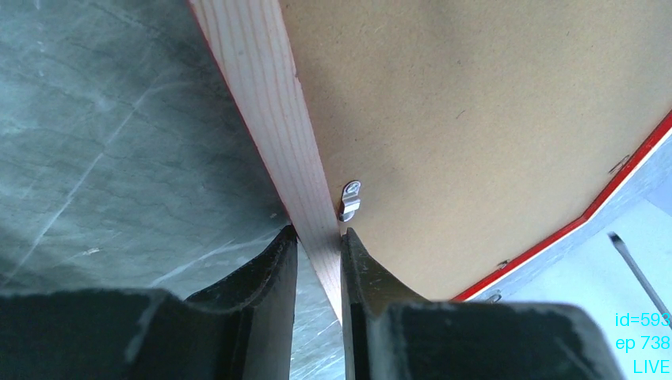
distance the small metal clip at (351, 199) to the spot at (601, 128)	7.9 in.
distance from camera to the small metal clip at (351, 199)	6.0 in.
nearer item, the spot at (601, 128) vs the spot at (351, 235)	The spot at (351, 235).
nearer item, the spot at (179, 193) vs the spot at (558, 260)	The spot at (179, 193).
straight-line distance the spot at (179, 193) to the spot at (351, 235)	2.4 in.
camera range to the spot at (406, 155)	5.8 in.
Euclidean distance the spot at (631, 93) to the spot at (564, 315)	10.0 in.
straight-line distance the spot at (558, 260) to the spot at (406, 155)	30.2 in.
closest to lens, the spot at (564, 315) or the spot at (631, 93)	The spot at (564, 315).
